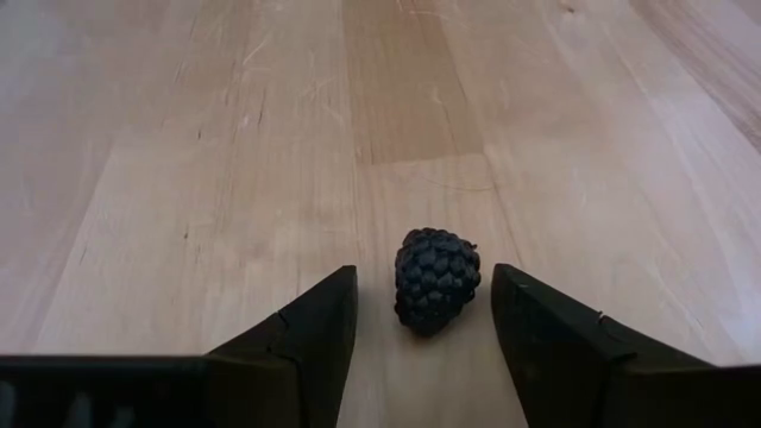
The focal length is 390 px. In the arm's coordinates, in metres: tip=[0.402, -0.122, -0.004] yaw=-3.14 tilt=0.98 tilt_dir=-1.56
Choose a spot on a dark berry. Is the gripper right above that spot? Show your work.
Dark berry: pixel (436, 282)
Going straight down, the gripper lands at: (419, 284)
Offset right in the image ~ 0.003 m
Offset up in the image ~ -0.007 m
Image right, in the arm's axes = (cos(yaw), sin(yaw)) = (cos(-3.14), sin(-3.14)) = (-1.000, -0.002)
Image up, in the arm's axes = (-sin(yaw), cos(yaw)) = (0.002, -1.000)
Move = offset right * image right + offset up * image up = 0.003 * (-1.000, -0.002) + (-0.007) * (0.002, -1.000) = (-0.003, 0.007) m
Target = tip + move = (0.402, -0.122) + (-0.003, 0.007) = (0.399, -0.115) m
Distance to move = sqrt((-0.003)**2 + 0.007**2) = 0.008 m
Lined up (within 0.02 m)? 0.008 < 0.02, so yes
